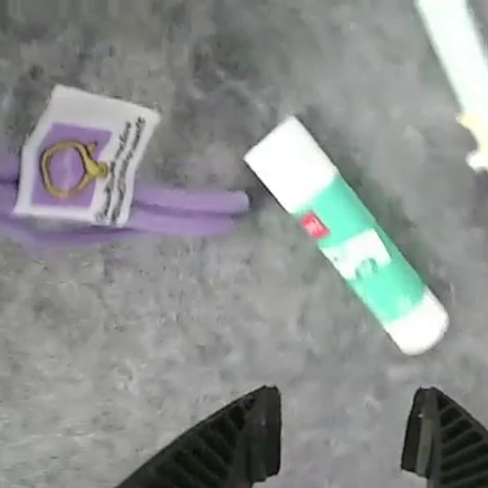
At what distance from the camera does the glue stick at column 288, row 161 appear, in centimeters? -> The range from the camera to the glue stick at column 288, row 161 is 17.4 centimeters.
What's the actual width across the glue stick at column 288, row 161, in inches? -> The real width of the glue stick at column 288, row 161 is roughly 0.7 inches.
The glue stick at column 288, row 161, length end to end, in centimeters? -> Measured end to end, the glue stick at column 288, row 161 is approximately 8.5 centimeters.
